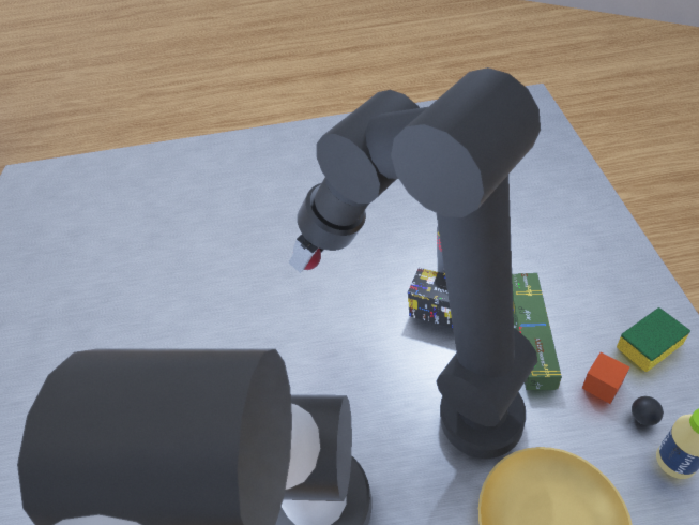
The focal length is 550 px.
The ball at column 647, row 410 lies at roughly 743 millimetres from the camera.
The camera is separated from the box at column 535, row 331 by 847 millimetres.
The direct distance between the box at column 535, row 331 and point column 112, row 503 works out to 692 millimetres.
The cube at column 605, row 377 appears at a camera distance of 775 millimetres.
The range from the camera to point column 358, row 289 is 994 millimetres.
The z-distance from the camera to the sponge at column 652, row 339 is 814 millimetres.
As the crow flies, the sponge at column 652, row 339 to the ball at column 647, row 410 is 122 millimetres.
